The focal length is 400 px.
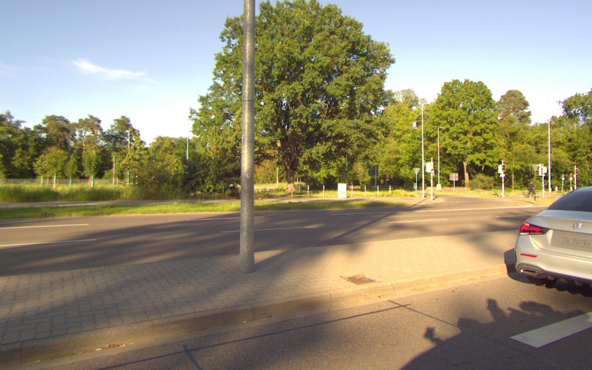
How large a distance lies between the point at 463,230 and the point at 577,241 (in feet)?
17.7

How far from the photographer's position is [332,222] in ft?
40.4

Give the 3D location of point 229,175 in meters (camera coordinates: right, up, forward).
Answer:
(-4.46, 0.63, 26.53)

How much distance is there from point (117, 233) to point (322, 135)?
35.5 m

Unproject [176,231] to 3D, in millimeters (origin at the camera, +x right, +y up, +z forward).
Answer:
(-2933, -1087, 9704)

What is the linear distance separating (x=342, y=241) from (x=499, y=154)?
82398 mm

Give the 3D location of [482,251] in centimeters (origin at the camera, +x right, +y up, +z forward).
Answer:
(333, -115, 719)

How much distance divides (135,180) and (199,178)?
158 inches

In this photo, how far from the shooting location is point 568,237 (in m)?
4.63

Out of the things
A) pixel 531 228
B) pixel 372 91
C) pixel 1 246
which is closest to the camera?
pixel 531 228

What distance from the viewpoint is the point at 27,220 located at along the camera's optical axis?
1212 cm

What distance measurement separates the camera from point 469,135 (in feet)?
243

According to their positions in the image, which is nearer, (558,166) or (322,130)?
(322,130)

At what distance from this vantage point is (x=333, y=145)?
49.3 m

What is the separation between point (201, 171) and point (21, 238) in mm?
17689

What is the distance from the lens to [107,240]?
839 cm

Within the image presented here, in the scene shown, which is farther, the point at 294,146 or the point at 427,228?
the point at 294,146

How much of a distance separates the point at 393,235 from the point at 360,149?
3460 centimetres

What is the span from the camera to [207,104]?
44.5 meters

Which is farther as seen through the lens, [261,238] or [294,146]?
[294,146]

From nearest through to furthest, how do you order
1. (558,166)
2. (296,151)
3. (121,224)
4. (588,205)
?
(588,205) → (121,224) → (296,151) → (558,166)

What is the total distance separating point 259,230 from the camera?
10.3m

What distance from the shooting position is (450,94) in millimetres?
78887
